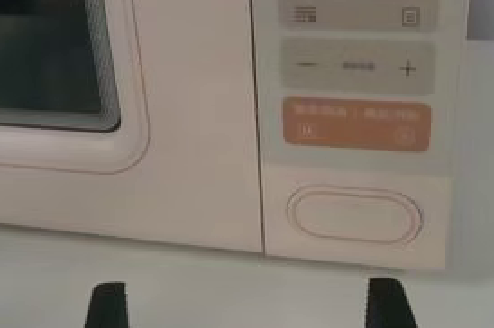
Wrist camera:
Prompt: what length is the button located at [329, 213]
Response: around 5.7 cm

